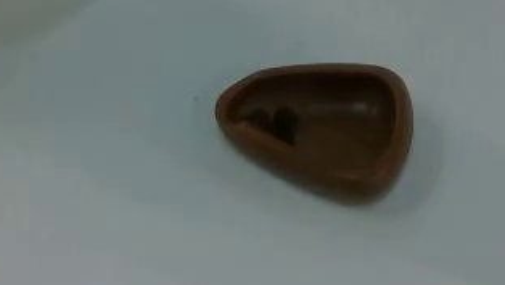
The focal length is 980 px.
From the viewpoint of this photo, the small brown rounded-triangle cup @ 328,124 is 19.0 inches away.
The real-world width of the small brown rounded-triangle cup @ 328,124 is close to 3.4 inches.
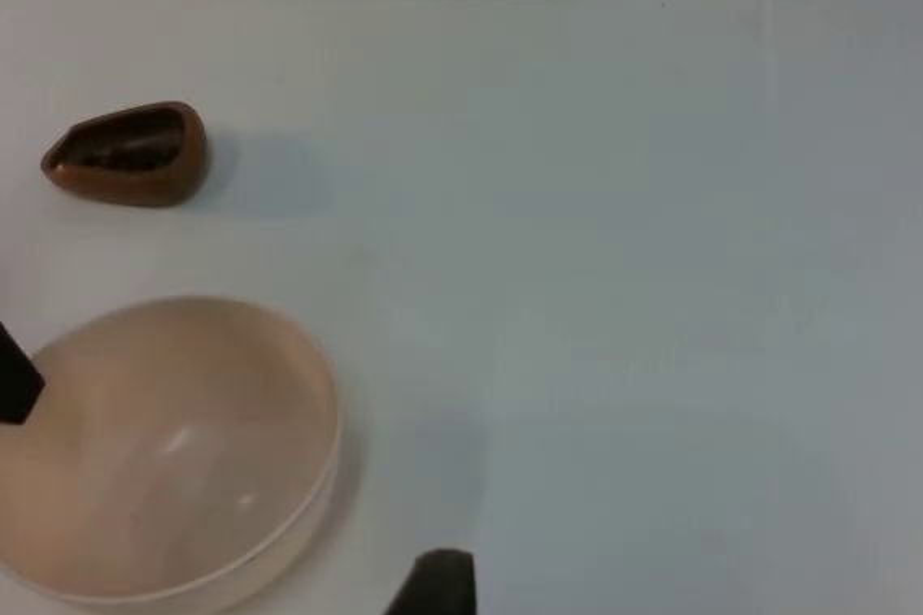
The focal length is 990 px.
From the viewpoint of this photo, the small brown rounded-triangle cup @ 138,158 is 23.4 inches away.
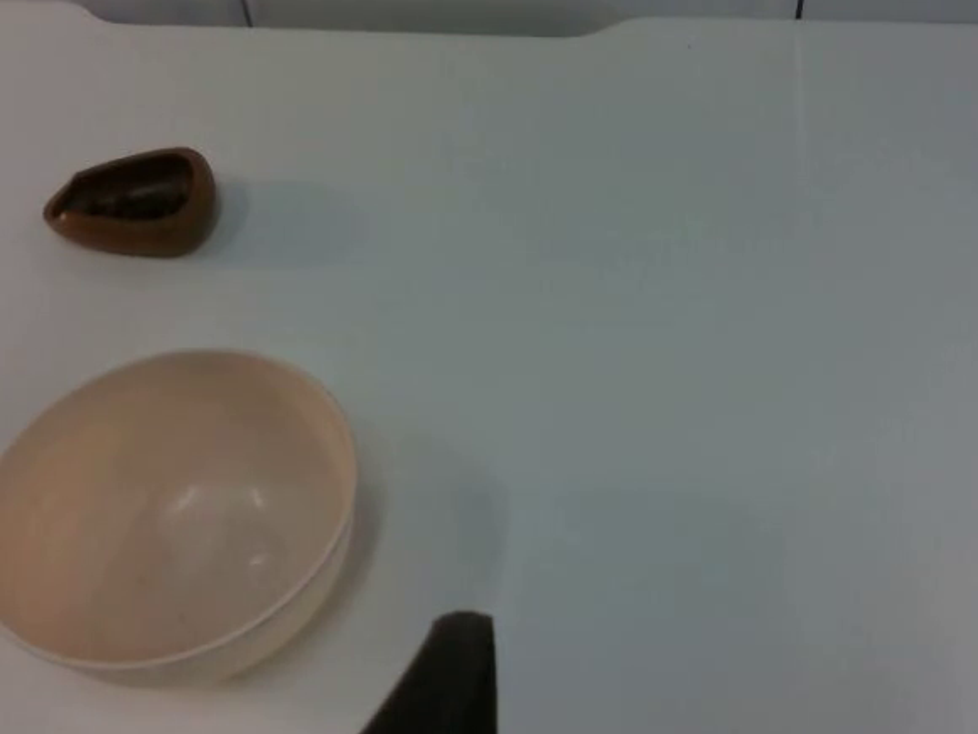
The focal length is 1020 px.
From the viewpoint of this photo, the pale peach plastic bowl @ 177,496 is 18.3 inches away.
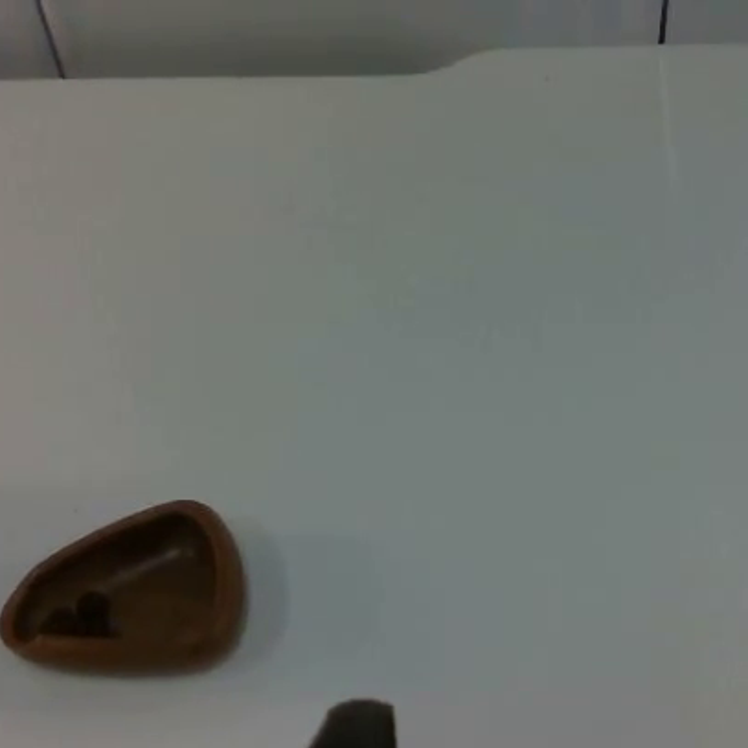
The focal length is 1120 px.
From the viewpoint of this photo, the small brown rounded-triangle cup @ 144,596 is 18.0 inches away.
